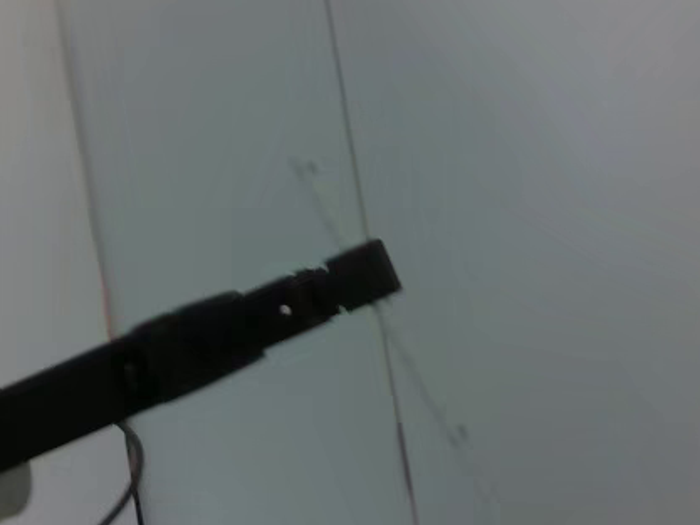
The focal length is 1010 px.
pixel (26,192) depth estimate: 0.938 metres.
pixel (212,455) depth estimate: 0.861 metres.
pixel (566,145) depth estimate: 0.570 metres.
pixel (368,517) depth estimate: 0.715 metres.
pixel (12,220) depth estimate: 0.925 metres.
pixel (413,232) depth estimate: 0.661 metres.
